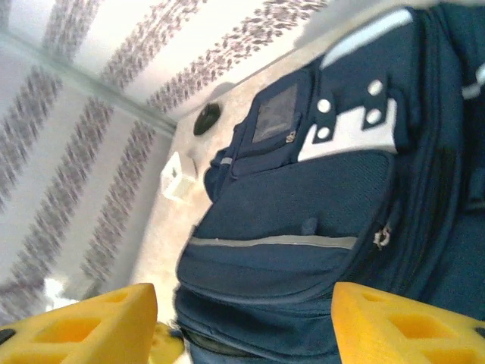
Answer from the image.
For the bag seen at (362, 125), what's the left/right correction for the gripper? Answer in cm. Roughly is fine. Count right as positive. 12
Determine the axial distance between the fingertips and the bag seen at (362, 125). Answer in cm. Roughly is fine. 22
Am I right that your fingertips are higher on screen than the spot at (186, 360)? yes
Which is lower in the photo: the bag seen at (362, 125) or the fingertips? the fingertips
